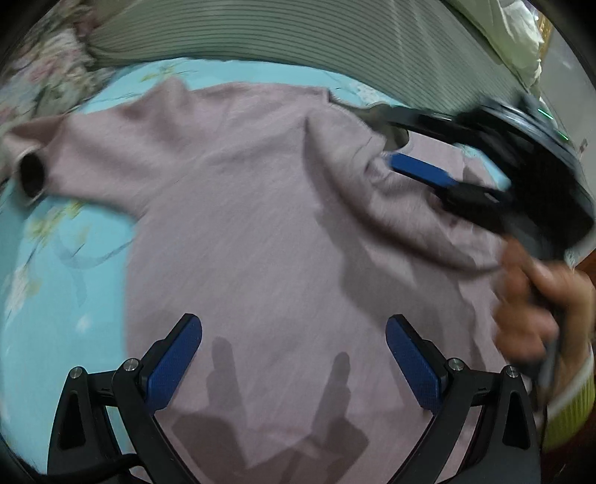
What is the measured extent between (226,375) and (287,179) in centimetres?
15.8

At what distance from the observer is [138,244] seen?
0.454 ft

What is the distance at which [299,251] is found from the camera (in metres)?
0.169

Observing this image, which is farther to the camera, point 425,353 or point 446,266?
point 446,266

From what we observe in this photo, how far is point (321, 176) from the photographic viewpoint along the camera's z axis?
206 mm

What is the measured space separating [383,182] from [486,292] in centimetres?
17.2

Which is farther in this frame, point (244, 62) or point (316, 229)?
point (244, 62)

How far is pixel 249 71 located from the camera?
0.911 feet

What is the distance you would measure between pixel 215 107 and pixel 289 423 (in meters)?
0.308

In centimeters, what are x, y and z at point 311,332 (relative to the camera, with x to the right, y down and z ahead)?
(1.2, 5.5, 14.7)

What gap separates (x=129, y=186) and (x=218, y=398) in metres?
0.179

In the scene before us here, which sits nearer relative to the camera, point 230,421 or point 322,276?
point 230,421

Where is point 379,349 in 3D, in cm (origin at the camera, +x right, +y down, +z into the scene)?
(6.6, 7.6, 15.7)

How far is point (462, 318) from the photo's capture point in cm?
17.4

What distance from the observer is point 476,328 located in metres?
0.167

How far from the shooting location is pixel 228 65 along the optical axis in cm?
27.7

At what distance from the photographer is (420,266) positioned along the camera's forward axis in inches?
7.75
